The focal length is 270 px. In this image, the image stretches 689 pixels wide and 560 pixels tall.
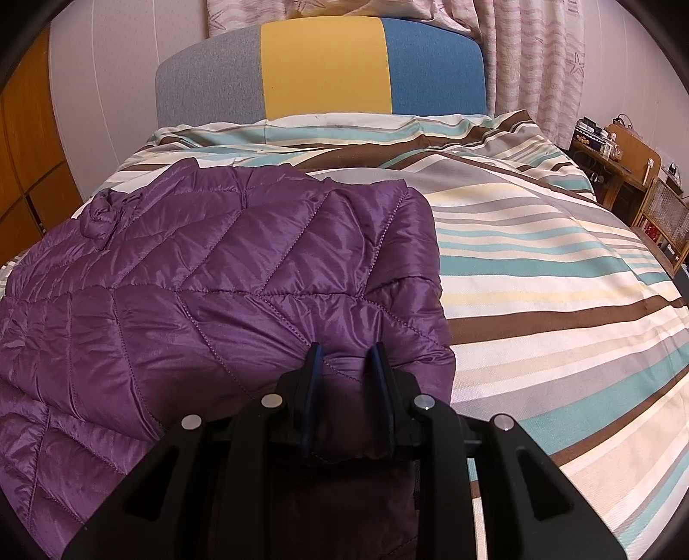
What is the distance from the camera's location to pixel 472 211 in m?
0.212

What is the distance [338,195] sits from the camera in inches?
6.54

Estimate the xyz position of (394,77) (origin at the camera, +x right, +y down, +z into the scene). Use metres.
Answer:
(0.153, -0.640, 0.610)

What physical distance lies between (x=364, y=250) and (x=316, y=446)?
0.333ft

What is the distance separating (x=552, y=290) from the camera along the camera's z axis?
0.153 metres

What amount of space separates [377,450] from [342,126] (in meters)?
0.755

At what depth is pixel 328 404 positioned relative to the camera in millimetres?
98

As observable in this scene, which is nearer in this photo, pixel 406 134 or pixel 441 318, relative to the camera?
pixel 441 318

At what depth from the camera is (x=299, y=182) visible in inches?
7.92

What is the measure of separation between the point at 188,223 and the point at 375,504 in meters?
0.204

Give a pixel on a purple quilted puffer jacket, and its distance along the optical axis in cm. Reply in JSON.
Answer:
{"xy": [224, 276], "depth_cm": 13.0}

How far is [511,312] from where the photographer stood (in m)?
0.143

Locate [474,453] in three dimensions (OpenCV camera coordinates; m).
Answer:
(0.039, 0.050, 0.062)

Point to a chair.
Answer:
(665, 213)

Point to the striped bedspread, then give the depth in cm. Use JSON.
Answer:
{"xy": [538, 267], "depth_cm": 16.9}

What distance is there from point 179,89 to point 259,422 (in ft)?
3.112

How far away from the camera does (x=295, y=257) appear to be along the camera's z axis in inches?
5.44

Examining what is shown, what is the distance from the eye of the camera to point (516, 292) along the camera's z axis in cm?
15.4

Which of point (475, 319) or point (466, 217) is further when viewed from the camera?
point (466, 217)
